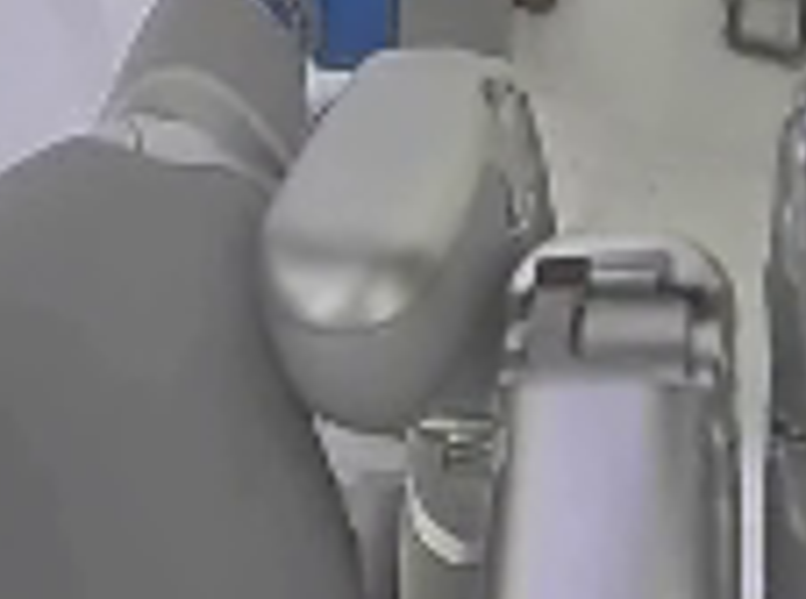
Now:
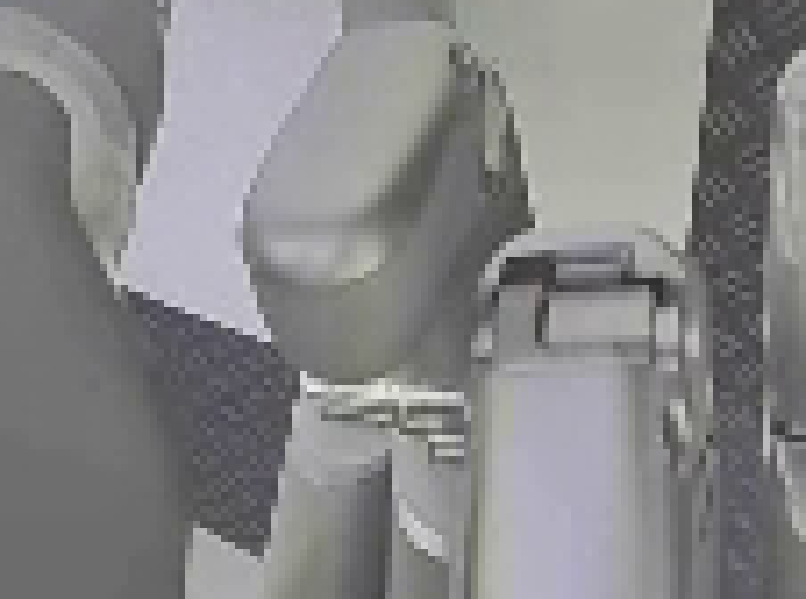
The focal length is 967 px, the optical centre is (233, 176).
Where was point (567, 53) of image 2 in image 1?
out of view
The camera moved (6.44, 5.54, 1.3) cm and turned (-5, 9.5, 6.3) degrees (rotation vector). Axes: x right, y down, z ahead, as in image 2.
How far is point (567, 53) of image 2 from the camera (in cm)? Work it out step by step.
Match in image 1: out of view, so can't triangulate
Depth by eye ~ 13.8 cm
